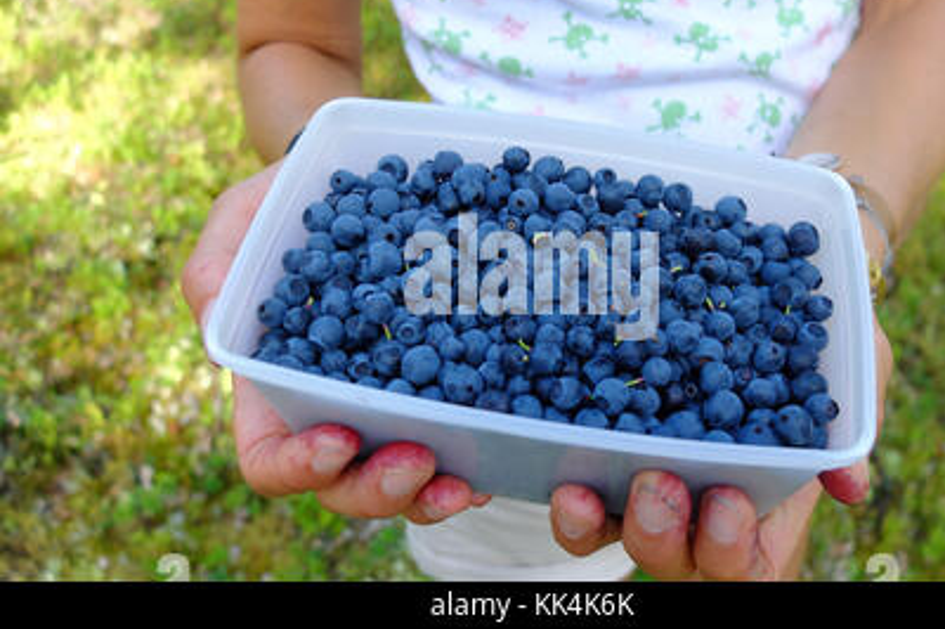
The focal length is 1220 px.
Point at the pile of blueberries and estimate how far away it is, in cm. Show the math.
Location: (563, 360)
Edges: (284, 266), (823, 341)
Span in pixels = sqrt((823 - 284)^2 + (341 - 266)^2) = 544 px
Actual span: about 15.2 cm
Distance from the camera = focal length * actual span / span in pixels = 1220 * 15.2 / 544 = 34.1 cm
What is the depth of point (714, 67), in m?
0.434
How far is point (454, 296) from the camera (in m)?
0.340
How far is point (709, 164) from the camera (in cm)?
38.9
